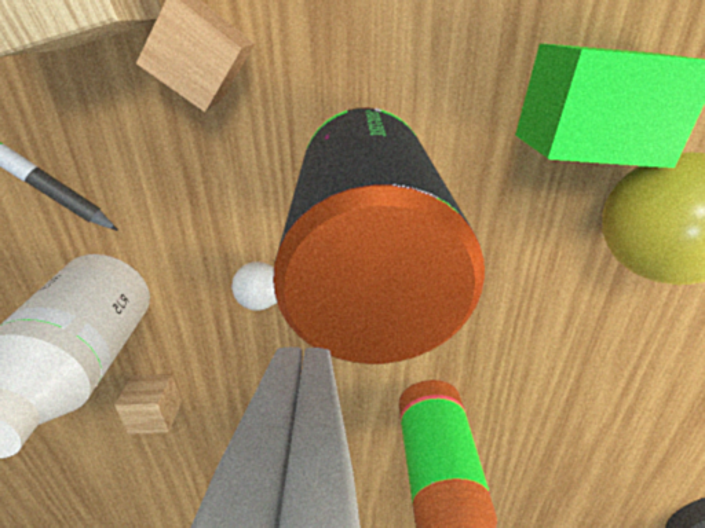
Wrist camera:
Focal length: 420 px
Comparing how far the bulb at pixel (x=255, y=286) and the block at pixel (x=194, y=51) are from the camera, the farther is the bulb.
The pen at pixel (x=53, y=187) sits twenty-three centimetres from the camera.
The spot at pixel (x=121, y=373) is at a depth of thirty-one centimetres.
